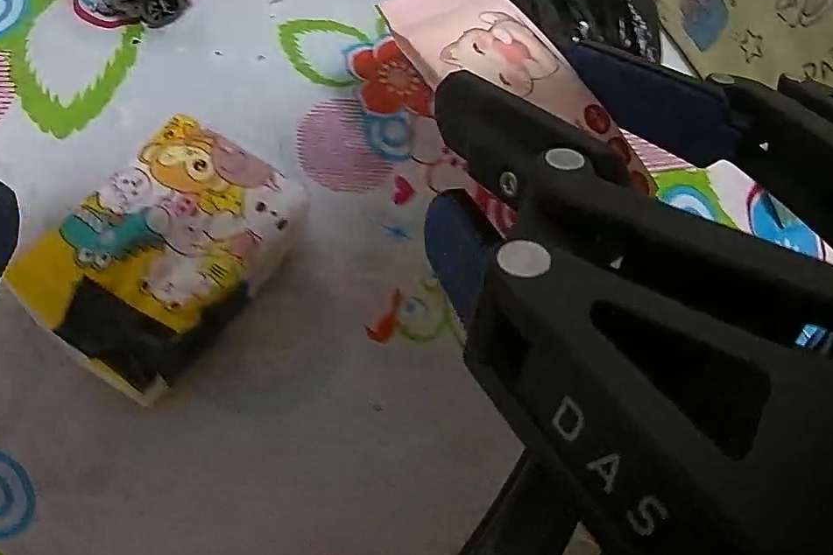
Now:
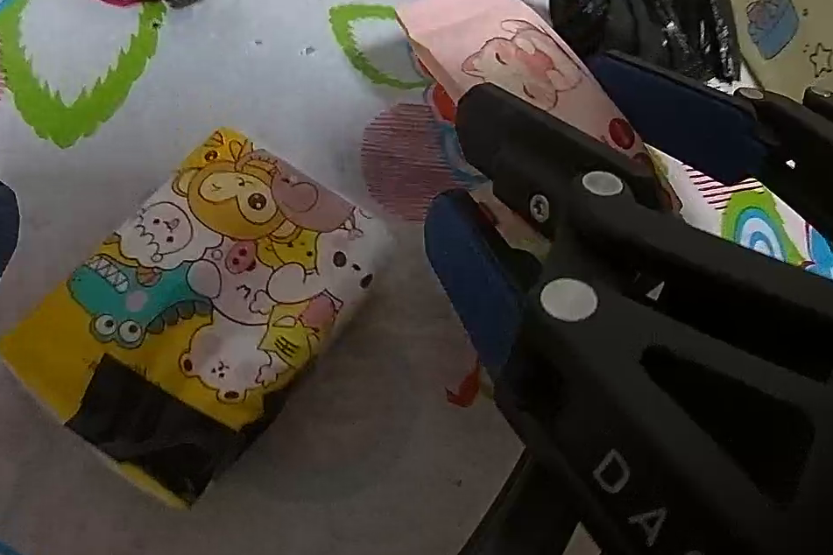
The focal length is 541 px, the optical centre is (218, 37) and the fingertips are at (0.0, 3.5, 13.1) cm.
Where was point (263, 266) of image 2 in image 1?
[203, 213]
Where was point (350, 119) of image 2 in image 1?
[291, 111]
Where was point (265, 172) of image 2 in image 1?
[207, 145]
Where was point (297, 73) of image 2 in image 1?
[249, 76]
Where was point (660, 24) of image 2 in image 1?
[573, 24]
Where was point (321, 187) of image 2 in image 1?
[250, 155]
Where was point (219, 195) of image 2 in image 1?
[171, 161]
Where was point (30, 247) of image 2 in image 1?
[32, 213]
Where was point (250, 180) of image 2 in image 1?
[195, 151]
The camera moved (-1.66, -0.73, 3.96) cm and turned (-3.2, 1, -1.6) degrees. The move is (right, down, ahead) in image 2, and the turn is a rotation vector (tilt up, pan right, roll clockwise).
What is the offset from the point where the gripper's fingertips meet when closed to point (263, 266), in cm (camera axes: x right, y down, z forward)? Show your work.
Same point in image 1: (203, 213)
Lens distortion: too large to triangulate
Depth ≈ 10.2 cm
Right of the camera ≈ 0.9 cm
Down from the camera ≈ 4.6 cm
Offset = (right, down, depth) - fingertips = (0.9, 4.6, 10.2) - (0.0, 3.5, 13.1) = (0.9, 1.1, -2.9) cm
Between the fingers? maybe
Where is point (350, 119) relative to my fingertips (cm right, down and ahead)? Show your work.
Same point in image 1: (291, 111)
Lens distortion: small
With the camera's turn undone = (291, 111) rotated by (3.2, -1, 1.6) degrees = (279, 82)
Parallax in x = 279 - 350 = -71 px
Pixels from centre = 279 - 218 = 61 px
Depth = (focal length × move right - pixels from centre × move ahead) / parallax = (541 × (-1.66) - 61 × 3.96) / (-71) = (-898.06 - 241.56) / (-71) = -1139.62 / (-71) = 16.1 cm
Right of the camera ≈ 4.1 cm
Down from the camera ≈ 2.5 cm
Offset = (right, down, depth) - fingertips = (4.1, 2.5, 16.1) - (0.0, 3.5, 13.1) = (4.1, -1.0, 3.0) cm
Between the fingers? no
